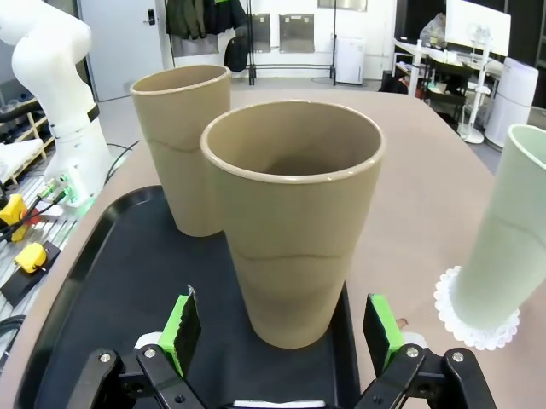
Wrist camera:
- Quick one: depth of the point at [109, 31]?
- about 117.2 in
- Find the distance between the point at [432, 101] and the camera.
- about 97.3 in
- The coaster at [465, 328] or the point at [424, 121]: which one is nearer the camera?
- the coaster at [465, 328]
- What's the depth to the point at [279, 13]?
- about 126.0 in
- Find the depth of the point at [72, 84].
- about 17.6 in
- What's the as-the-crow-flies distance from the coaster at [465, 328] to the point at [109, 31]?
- about 167.6 in
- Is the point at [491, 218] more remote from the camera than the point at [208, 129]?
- yes
